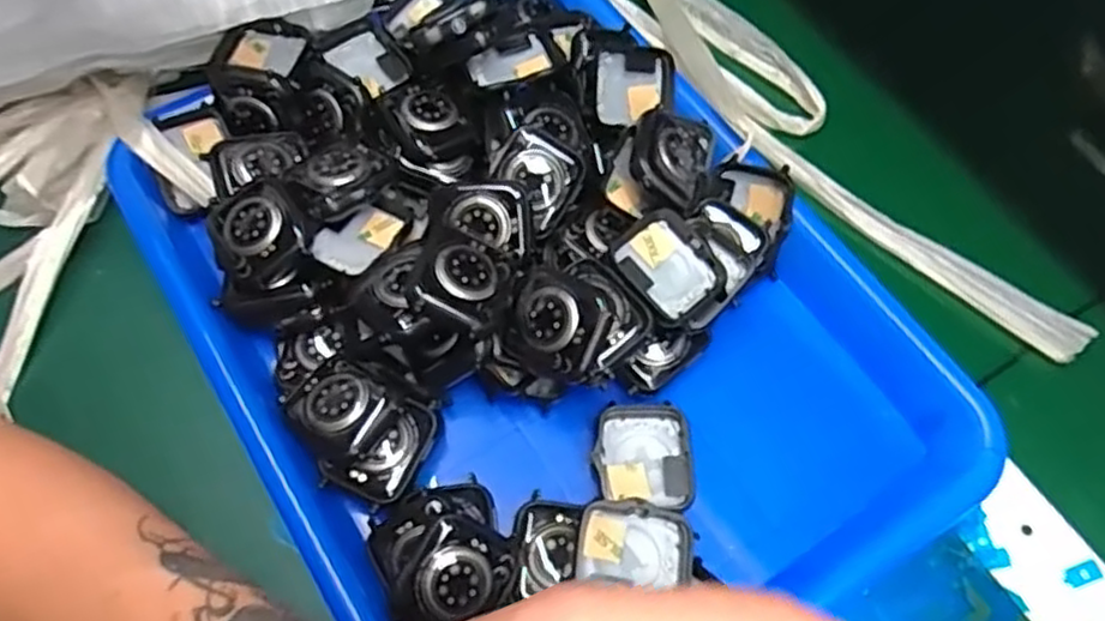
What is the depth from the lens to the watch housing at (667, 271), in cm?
32.6
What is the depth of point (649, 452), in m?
0.317
